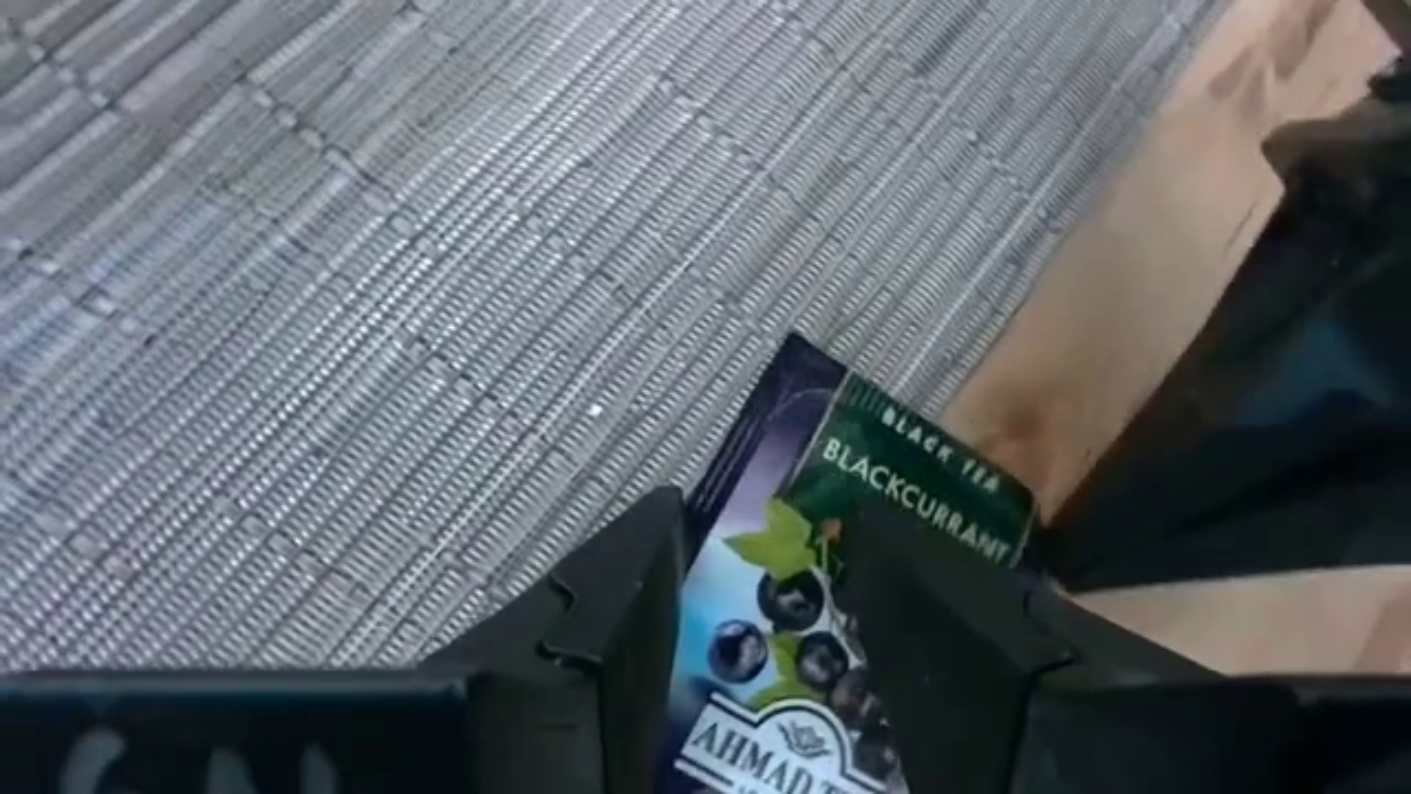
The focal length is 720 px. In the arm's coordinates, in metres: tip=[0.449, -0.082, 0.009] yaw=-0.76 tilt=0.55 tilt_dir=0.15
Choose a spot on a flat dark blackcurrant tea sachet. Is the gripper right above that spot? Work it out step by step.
Flat dark blackcurrant tea sachet: at (821, 607)
Where the gripper would land: (777, 528)
Error right in the image ≈ 0.005 m
Error up in the image ≈ -0.011 m
Image right, in the arm's axes = (cos(yaw), sin(yaw)) = (cos(-0.76), sin(-0.76)) = (0.725, -0.689)
Image up, in the arm's axes = (-sin(yaw), cos(yaw)) = (0.689, 0.725)
Move = error right · image right + error up · image up = 0.005 · (0.725, -0.689) + (-0.011) · (0.689, 0.725) = (-0.004, -0.011) m
New position = tip + move = (0.449, -0.082) + (-0.004, -0.011) = (0.445, -0.093) m
Distance to move = √((-0.004)² + (-0.011)²) = 0.012 m
Lined up (within 0.02 m)? 0.012 < 0.02, so yes
